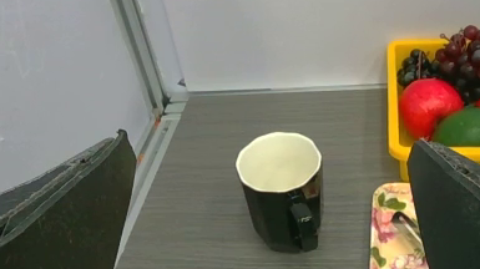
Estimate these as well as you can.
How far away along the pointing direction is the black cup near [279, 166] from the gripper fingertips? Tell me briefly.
0.193 m or so.

